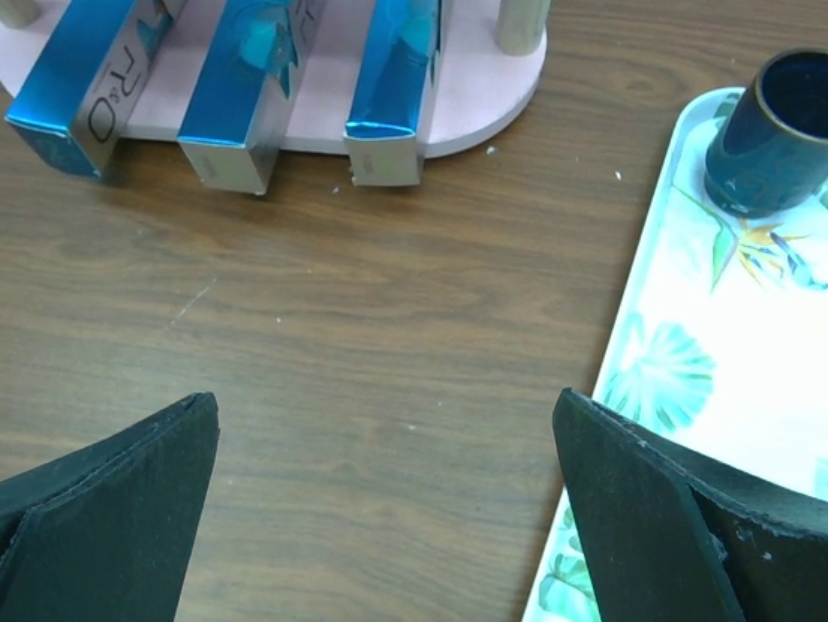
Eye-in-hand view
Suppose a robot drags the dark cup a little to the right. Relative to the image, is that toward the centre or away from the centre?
away from the centre
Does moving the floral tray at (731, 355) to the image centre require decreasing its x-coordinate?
yes
